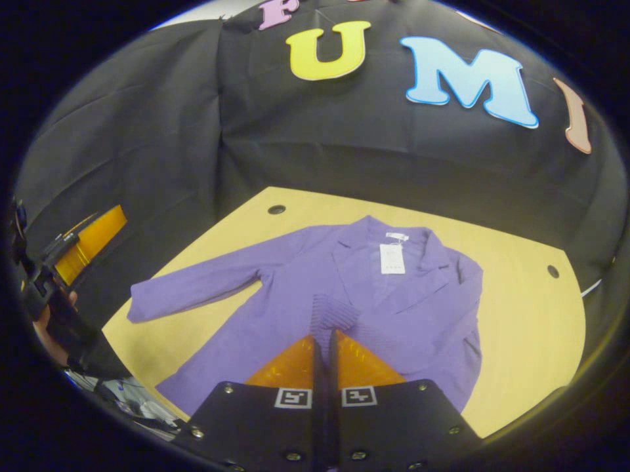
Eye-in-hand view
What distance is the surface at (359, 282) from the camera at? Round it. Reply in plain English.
Around 36 cm.
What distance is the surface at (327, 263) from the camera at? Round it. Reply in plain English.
Around 40 cm.
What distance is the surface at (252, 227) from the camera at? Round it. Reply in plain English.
Around 54 cm.
